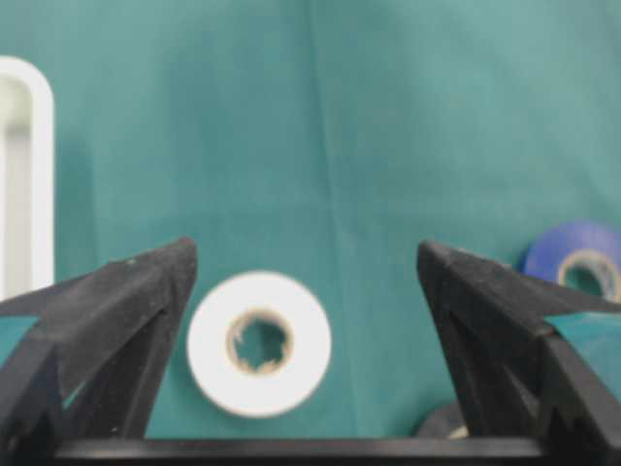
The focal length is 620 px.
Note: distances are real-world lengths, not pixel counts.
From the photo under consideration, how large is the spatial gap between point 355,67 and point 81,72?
0.18 metres

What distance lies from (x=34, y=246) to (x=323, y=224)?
163 mm

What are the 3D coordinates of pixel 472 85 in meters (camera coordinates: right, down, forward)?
(0.113, -0.094, 0.409)

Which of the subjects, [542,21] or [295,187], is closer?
[295,187]

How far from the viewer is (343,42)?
1.368ft

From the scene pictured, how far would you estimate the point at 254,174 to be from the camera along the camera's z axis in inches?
15.15

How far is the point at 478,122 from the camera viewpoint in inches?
15.75

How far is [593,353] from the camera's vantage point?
0.09m

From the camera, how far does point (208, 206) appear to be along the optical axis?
0.38 meters

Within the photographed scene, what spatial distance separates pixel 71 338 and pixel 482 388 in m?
0.08

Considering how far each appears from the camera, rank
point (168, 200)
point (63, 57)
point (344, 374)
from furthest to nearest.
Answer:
1. point (63, 57)
2. point (168, 200)
3. point (344, 374)

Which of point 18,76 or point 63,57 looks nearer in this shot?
point 18,76

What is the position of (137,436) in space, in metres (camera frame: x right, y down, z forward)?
(-0.033, 0.042, 0.125)

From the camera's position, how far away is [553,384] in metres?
0.09

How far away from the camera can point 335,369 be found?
1.143 ft

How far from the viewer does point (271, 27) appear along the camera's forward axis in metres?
0.42

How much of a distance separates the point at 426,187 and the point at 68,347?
0.32 metres

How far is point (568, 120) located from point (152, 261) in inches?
13.60

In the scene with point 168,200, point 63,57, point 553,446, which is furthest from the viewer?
point 63,57

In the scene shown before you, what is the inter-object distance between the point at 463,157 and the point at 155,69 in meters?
0.21

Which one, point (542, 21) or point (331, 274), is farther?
point (542, 21)

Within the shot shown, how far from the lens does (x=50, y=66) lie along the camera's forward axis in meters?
0.41

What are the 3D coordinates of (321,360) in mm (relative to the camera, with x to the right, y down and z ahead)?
(11, 71, 331)
